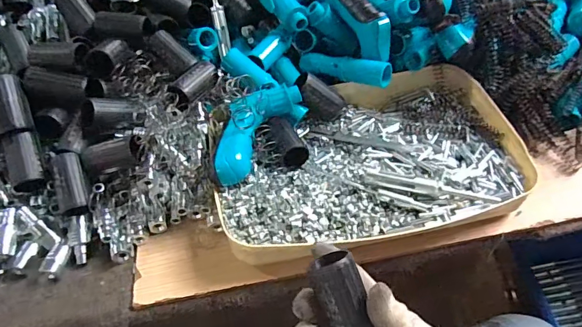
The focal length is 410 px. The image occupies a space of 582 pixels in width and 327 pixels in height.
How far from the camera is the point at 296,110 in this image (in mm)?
491

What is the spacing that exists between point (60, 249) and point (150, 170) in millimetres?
125

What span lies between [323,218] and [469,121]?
0.234m

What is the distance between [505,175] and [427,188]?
94 mm

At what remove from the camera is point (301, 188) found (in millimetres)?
426

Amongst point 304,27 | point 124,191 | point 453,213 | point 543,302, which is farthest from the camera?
point 543,302

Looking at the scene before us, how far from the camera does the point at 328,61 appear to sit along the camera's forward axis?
524mm

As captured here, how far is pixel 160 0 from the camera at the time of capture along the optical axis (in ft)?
1.717

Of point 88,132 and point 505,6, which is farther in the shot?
point 505,6

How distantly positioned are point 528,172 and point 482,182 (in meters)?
0.045

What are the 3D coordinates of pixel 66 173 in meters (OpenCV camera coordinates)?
(-0.234, 0.010, 0.432)

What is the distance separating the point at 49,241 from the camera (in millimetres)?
443

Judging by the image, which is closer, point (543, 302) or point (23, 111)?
point (23, 111)

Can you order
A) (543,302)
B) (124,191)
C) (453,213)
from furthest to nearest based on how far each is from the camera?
1. (543,302)
2. (124,191)
3. (453,213)

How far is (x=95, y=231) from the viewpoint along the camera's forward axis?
1.448 ft

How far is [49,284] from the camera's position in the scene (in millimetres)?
431

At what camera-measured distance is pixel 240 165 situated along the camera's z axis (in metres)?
0.428

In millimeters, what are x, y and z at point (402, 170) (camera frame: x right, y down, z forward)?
(121, 7, 446)

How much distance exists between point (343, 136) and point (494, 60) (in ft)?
0.680

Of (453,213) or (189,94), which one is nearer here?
(453,213)

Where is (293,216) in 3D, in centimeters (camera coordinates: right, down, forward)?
(0.2, 5.2, 40.1)

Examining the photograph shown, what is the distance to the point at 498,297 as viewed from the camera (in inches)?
29.99

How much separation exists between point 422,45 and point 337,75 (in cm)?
11.1
